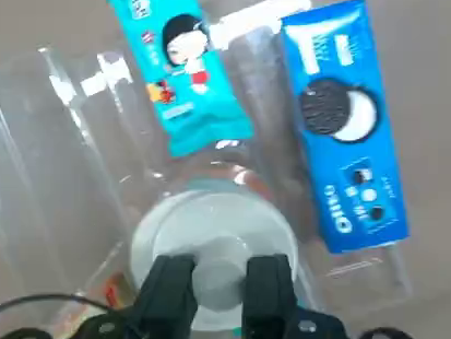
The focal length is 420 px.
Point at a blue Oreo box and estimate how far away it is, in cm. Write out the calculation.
Position in the image: (344, 123)
Edge pixels: (320, 8), (368, 246)
Size in pixels = sqrt((368 - 320)**2 + (246 - 8)**2) = 243 px
True size ~ 17.3 cm
Depth = focal length * true size / size in pixels = 420 * 17.3 / 243 = 29.9 cm
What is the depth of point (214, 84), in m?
0.251
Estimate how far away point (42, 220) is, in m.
0.391
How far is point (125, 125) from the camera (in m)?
0.378
